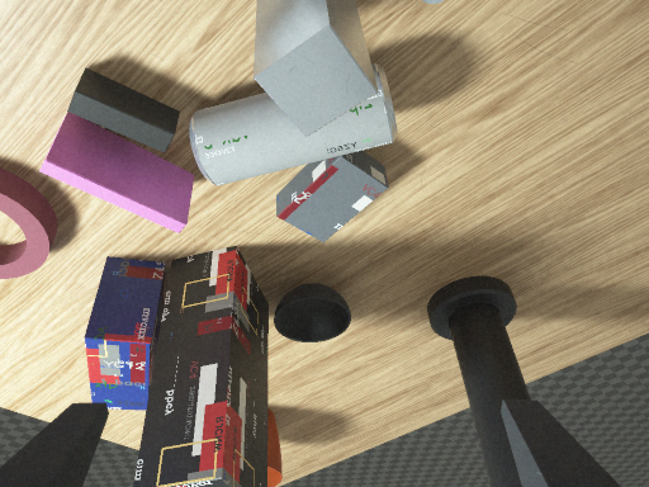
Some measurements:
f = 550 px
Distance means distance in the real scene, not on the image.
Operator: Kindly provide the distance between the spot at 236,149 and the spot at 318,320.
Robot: Approx. 10.5 in.
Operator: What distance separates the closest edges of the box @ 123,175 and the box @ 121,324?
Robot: Approx. 3.9 in.
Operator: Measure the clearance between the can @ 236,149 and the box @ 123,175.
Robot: Approx. 1.2 in.
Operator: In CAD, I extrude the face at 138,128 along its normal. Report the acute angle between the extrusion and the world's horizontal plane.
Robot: Approx. 89 degrees.
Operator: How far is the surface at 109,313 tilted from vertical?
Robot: Approx. 0 degrees.
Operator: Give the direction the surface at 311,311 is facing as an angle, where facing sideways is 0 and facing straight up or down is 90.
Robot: Approx. 88 degrees.
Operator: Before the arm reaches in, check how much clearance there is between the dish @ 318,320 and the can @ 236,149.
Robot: Approx. 6.2 in.
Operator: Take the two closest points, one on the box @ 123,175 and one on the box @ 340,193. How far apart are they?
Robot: Approx. 2.7 in.
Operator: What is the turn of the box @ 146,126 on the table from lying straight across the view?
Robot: Approx. 33 degrees.
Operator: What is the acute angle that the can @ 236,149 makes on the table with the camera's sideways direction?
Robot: Approx. 14 degrees.
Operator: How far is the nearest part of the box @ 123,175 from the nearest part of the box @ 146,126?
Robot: Approx. 0.8 in.
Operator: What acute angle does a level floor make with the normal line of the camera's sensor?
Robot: Approx. 43 degrees.
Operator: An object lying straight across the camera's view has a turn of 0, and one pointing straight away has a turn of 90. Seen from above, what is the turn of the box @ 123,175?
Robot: Approx. 39 degrees.
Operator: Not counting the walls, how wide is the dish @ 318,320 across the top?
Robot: Approx. 2.8 in.
